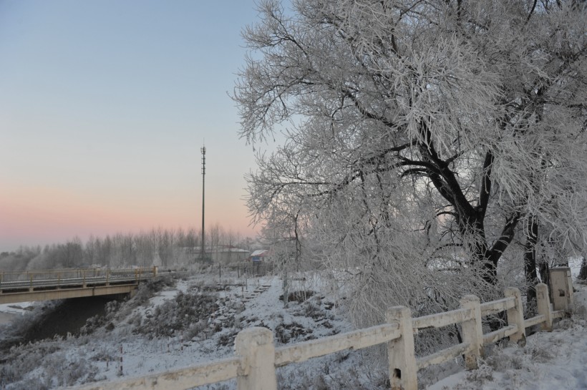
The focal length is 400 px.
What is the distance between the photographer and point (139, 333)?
25234mm

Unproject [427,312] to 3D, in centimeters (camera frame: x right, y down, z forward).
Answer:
(286, 251, 846)

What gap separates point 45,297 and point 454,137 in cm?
3117

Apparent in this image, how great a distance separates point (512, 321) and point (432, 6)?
6695 mm

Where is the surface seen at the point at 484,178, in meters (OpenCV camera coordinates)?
(4.32, -0.37, 8.95)

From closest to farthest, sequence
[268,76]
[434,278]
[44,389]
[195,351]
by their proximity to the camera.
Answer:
[434,278]
[268,76]
[44,389]
[195,351]

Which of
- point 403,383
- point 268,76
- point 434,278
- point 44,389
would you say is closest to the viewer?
point 403,383

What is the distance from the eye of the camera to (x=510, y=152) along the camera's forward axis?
7035mm

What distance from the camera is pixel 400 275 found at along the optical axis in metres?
7.51

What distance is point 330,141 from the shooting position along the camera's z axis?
27.5 feet

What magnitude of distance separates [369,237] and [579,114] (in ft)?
21.3

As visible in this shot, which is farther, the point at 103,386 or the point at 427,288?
the point at 427,288

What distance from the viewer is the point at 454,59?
21.3 feet

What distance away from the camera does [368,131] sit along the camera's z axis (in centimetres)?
894

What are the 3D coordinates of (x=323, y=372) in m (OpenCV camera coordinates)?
(1.00, 5.81, 12.94)

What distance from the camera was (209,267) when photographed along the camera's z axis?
140 feet

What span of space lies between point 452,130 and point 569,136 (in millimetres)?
4037

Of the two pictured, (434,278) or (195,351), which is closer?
(434,278)

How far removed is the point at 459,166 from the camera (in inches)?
388

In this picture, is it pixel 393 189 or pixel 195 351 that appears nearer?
pixel 393 189

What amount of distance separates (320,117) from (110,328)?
25240 mm

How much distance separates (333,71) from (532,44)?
4.61m

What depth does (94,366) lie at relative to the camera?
18453mm
